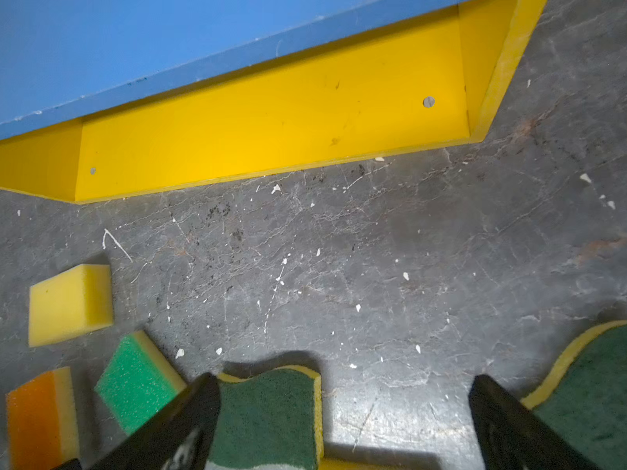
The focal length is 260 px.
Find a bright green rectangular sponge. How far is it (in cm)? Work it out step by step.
Pixel: (139, 384)
Endpoints: (105, 403), (163, 356)
Apparent size = sqrt((163 - 105)**2 + (403 - 356)**2) = 75 px
True size ~ 7.9 cm
Depth = focal length * true size / apparent size = 260 * 7.9 / 75 = 27.4 cm
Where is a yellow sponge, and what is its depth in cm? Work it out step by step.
Pixel: (71, 299)
Endpoints: (59, 273), (78, 335)
Apparent size = sqrt((78 - 59)**2 + (335 - 273)**2) = 65 px
True size ~ 7.6 cm
Depth = focal length * true size / apparent size = 260 * 7.6 / 65 = 30.4 cm
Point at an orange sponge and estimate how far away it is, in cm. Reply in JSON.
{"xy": [42, 425], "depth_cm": 27.9}
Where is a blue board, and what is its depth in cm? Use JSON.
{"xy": [78, 57], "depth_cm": 16.4}
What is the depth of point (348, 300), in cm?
24.2
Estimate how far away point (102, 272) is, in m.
0.324
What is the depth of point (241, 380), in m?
0.251
